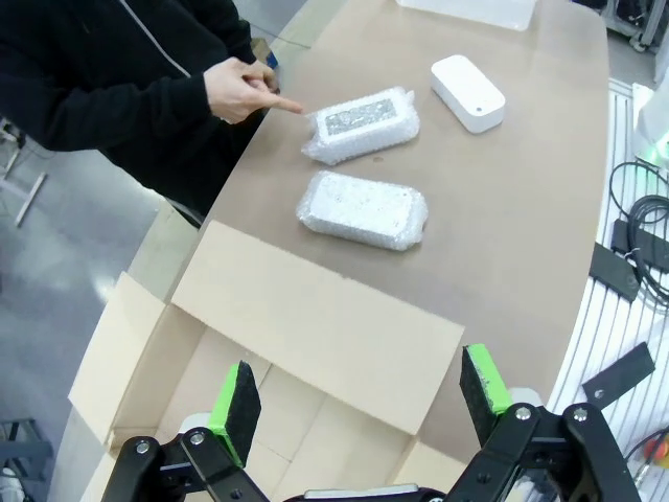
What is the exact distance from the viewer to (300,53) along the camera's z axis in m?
2.013

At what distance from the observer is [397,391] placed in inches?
14.25

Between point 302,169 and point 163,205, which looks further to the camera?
point 163,205

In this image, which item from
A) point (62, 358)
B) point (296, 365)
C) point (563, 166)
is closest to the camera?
point (296, 365)

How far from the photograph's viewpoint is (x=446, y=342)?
36.4 cm

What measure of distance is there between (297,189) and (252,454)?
0.406 metres

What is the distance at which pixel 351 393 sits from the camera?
1.222ft

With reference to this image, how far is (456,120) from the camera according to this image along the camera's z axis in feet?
1.863

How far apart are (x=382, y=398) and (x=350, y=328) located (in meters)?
0.081

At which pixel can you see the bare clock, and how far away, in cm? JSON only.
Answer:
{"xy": [467, 92], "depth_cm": 52.5}

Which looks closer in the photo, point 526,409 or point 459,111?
point 526,409

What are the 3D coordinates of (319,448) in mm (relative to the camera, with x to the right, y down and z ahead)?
(-19, 253, 455)

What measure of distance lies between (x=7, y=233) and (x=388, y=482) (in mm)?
3409

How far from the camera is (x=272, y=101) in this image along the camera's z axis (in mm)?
502

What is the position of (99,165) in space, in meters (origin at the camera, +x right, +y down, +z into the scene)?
(-1.590, -0.612, 2.179)

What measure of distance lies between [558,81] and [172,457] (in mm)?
743

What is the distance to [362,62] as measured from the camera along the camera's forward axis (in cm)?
65.6

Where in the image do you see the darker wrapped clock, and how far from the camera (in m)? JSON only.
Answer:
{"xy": [363, 126], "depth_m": 0.545}

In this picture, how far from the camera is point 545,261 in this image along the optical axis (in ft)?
1.532
